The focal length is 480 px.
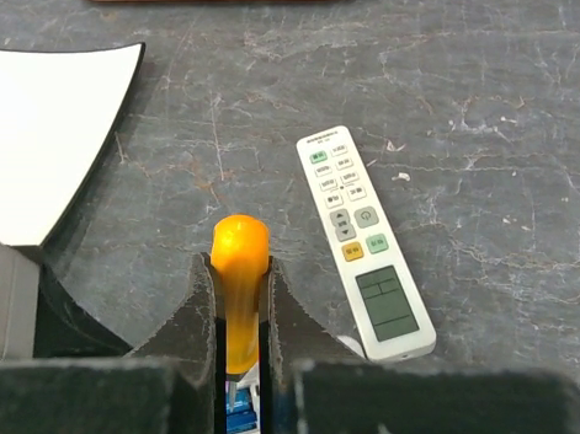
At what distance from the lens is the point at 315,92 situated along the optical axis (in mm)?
361

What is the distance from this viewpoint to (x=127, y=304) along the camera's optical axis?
0.998 ft

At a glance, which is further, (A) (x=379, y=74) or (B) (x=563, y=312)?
(A) (x=379, y=74)

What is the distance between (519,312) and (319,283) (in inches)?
4.14

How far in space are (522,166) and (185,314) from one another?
10.18 inches

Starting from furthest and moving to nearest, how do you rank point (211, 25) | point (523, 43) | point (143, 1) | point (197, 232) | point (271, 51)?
1. point (143, 1)
2. point (211, 25)
3. point (271, 51)
4. point (523, 43)
5. point (197, 232)

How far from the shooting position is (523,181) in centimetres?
29.3

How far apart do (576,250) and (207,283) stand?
8.84 inches

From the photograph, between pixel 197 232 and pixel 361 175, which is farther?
pixel 197 232

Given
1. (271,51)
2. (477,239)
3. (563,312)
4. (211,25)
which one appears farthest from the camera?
(211,25)

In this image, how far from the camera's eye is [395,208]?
0.30 metres

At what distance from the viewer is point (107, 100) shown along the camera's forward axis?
1.250ft

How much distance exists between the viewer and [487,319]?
25.8cm

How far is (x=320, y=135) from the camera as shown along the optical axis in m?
0.32

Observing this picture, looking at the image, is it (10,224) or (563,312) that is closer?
(563,312)

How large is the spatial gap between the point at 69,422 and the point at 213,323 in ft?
0.22

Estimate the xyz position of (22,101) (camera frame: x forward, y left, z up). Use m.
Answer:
(0.412, 0.241, 0.104)

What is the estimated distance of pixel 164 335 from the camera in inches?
3.60

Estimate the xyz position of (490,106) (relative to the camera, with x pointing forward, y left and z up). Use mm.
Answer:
(324, -131, 73)

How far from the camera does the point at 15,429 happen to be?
0.03 metres

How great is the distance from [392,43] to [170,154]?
0.619ft

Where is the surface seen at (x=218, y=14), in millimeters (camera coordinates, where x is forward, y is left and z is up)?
(436, 66, 187)

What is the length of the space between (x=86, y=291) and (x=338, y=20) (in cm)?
28.8
